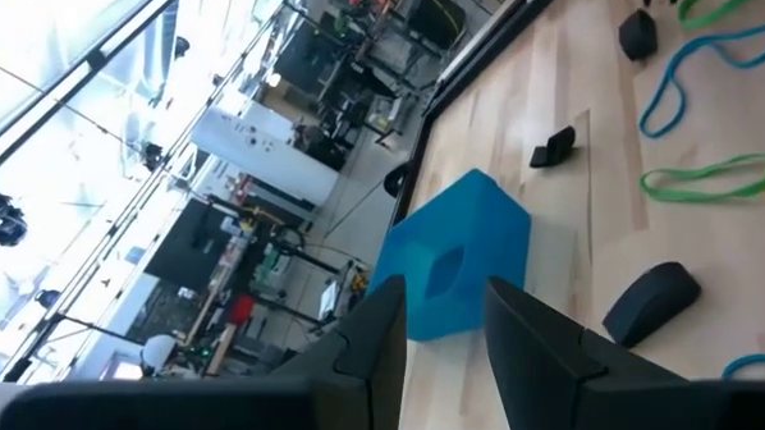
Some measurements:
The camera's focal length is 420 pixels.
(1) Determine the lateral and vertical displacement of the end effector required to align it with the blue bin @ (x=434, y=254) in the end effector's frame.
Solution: 2.0 centimetres right; 15.4 centimetres down.
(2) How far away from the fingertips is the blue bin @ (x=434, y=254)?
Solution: 39.6 centimetres.
